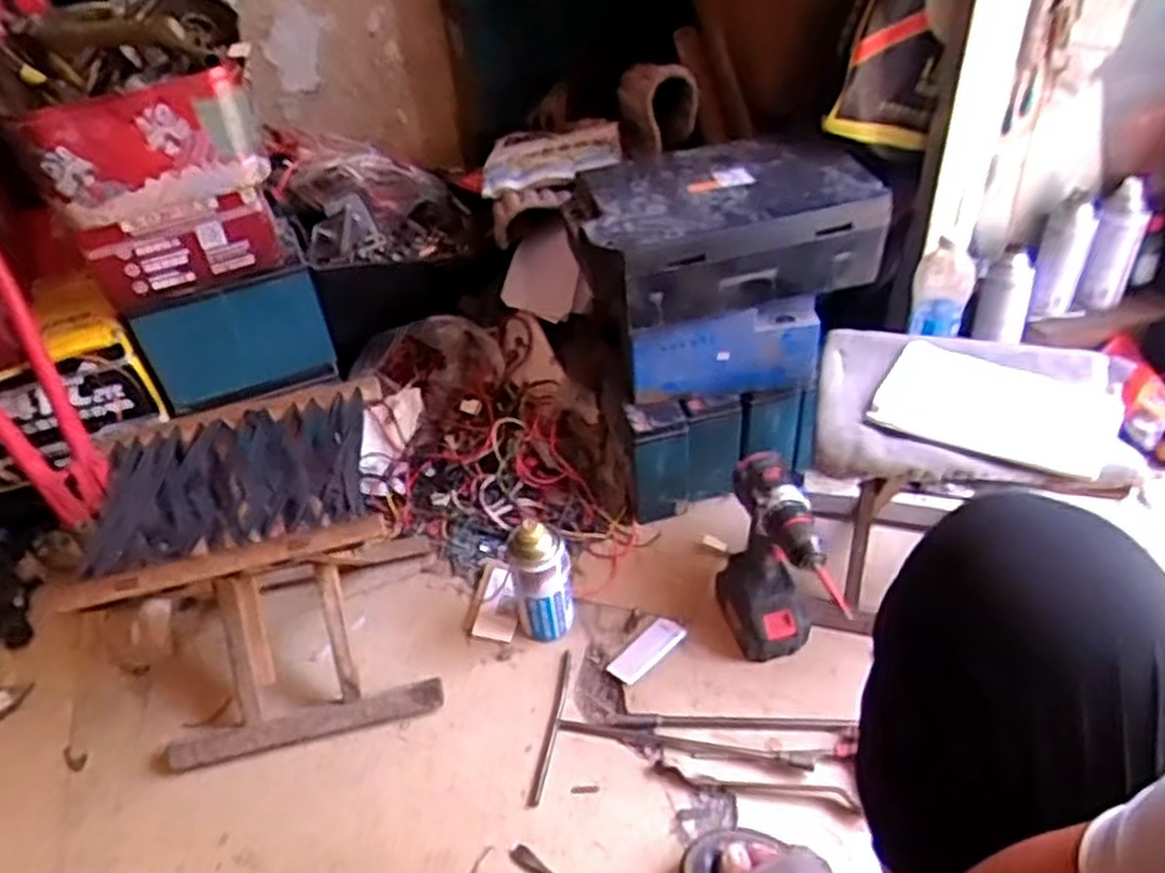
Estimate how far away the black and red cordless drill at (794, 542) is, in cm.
93.5
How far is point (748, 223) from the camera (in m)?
0.99
